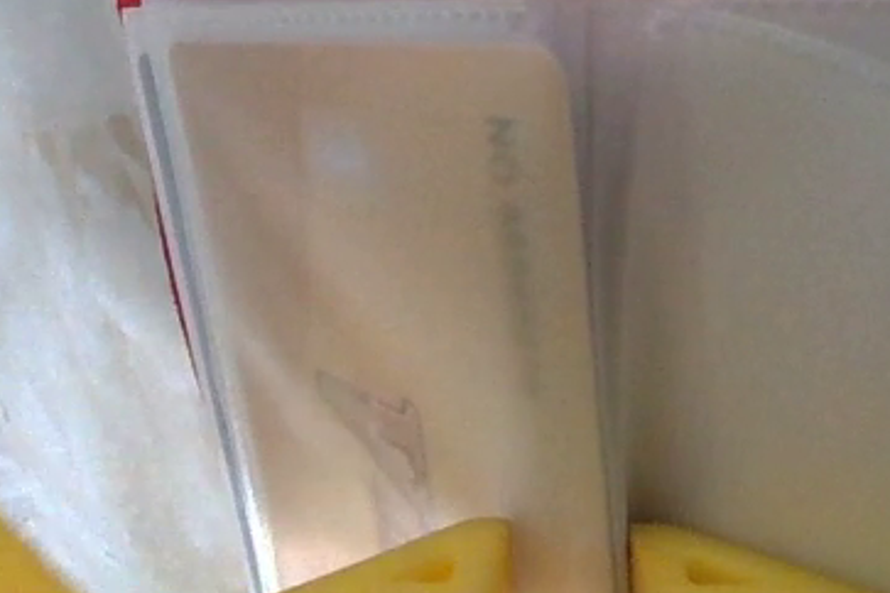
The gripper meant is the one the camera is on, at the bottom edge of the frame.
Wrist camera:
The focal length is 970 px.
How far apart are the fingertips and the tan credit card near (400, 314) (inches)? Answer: 1.2 inches
